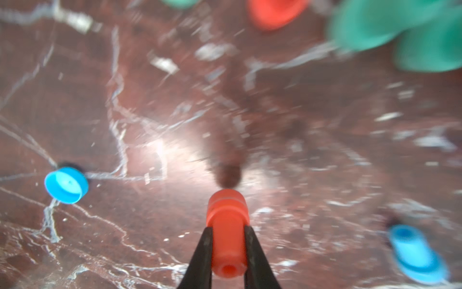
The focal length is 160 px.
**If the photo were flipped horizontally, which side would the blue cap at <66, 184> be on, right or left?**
Right

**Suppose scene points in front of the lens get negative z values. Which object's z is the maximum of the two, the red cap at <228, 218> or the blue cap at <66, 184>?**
The red cap

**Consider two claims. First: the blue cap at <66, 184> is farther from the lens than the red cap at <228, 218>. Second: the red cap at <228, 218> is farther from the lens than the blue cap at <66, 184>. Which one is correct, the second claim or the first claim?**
The first claim

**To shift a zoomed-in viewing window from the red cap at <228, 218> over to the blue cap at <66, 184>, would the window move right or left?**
Left

